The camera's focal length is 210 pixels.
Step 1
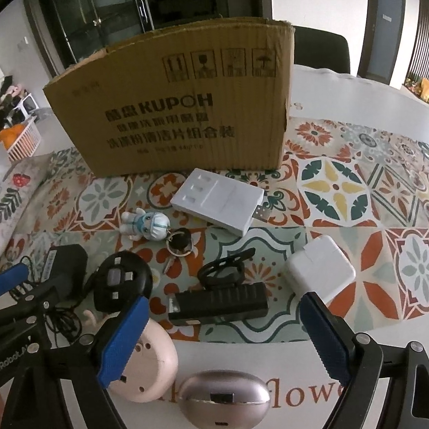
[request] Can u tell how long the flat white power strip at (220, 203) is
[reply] 0.087 metres
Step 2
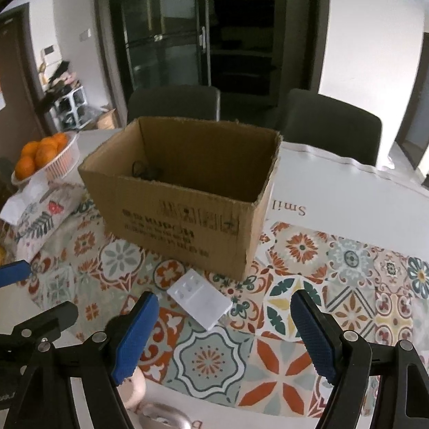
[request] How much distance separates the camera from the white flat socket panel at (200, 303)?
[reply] 0.256 metres
